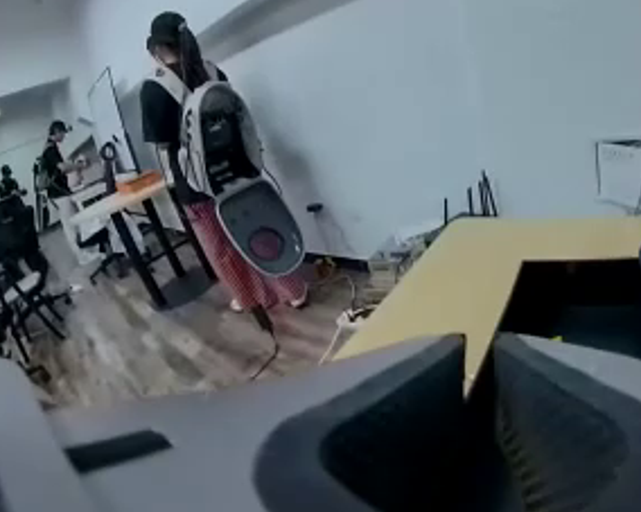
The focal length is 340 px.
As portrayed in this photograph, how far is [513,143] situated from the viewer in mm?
894

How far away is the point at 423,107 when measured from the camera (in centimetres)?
115.5

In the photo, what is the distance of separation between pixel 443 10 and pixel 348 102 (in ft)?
1.95

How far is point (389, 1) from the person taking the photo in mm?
1032

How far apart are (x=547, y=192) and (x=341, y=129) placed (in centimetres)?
96.3

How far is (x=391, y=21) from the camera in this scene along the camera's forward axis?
106.6cm

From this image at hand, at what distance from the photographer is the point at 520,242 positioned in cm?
39.5

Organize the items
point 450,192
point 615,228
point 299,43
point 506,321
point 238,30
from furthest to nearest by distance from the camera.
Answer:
1. point 238,30
2. point 299,43
3. point 450,192
4. point 615,228
5. point 506,321

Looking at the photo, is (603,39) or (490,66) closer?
(603,39)

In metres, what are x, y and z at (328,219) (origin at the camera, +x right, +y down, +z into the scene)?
(0.038, -0.193, 1.928)

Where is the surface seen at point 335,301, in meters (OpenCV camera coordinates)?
(0.068, 0.225, 1.803)

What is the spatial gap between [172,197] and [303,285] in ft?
3.77

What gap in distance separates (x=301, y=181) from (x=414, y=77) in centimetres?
94.2

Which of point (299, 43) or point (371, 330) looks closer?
point (371, 330)

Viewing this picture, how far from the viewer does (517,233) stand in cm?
41.5

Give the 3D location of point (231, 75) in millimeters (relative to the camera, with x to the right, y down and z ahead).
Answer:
(-586, -1003, 1943)

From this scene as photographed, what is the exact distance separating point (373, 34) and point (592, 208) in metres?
1.05

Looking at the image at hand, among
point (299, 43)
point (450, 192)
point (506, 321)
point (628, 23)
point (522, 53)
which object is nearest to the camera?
point (506, 321)

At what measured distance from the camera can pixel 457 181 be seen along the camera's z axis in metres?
1.22

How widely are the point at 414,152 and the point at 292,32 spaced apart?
0.83 m

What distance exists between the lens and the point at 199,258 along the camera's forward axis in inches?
101.47

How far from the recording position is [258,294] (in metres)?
1.89

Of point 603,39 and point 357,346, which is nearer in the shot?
point 357,346
